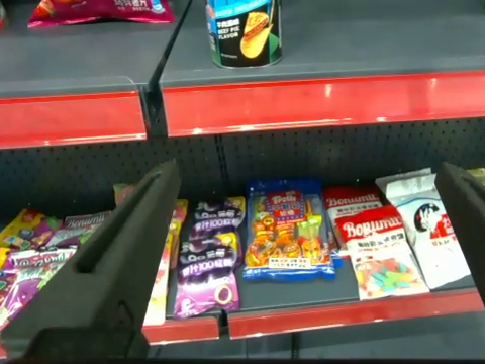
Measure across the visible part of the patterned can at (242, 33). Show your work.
True size ≈ 6.1 cm
Edge pixels: (209, 33), (280, 33)
Apparent size = 280 − 209 = 71 px
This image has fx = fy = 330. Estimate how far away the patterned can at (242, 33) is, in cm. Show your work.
Depth = focal length × true size / apparent size = 330 × 6.1 / 71 = 28.4 cm
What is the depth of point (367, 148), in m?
0.73
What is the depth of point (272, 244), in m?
0.61
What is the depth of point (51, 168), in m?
0.68
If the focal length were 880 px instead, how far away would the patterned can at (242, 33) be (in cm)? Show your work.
Depth = focal length × true size / apparent size = 880 × 6.1 / 71 = 75.6 cm
